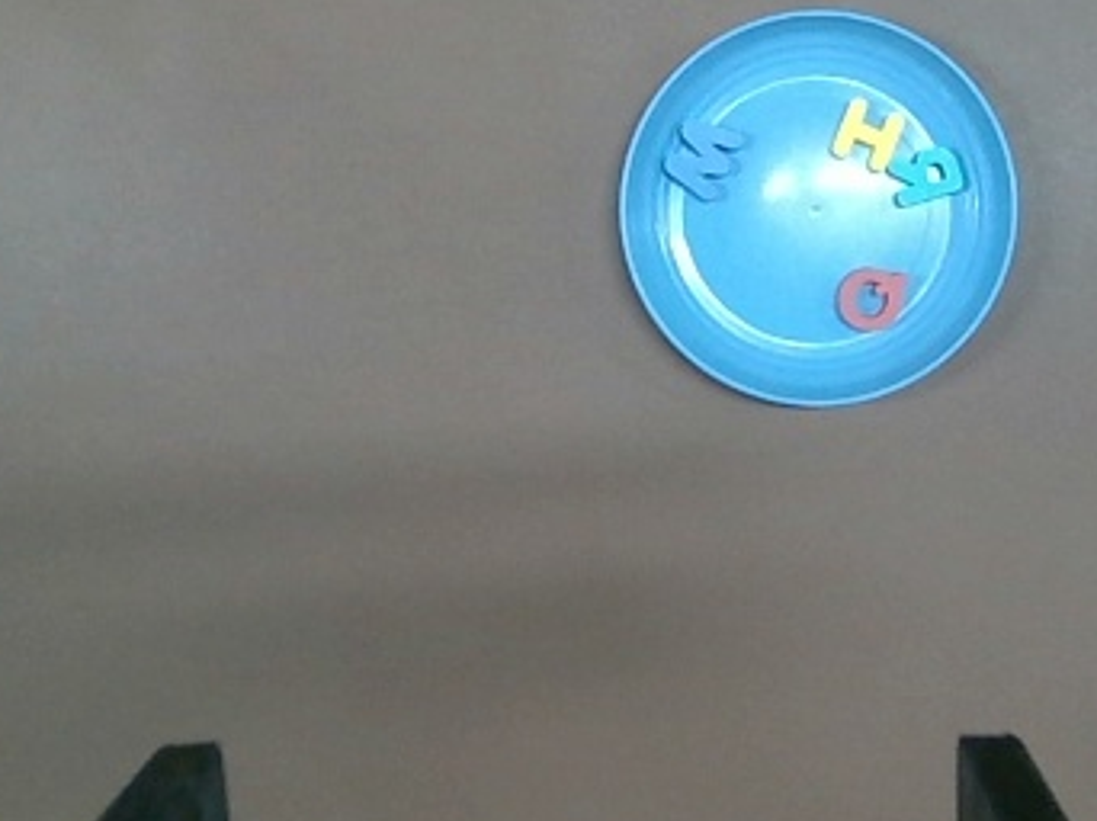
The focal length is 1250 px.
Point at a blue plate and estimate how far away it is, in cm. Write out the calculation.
Position in the image: (816, 177)
Edges: (620, 210), (1015, 210)
Apparent size = 1015 - 620 = 395 px
Real size ≈ 19.7 cm
Depth = focal length · real size / apparent size = 1250 · 19.7 / 395 = 62.3 cm
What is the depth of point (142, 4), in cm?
67.4
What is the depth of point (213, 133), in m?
0.672
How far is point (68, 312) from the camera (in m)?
0.682
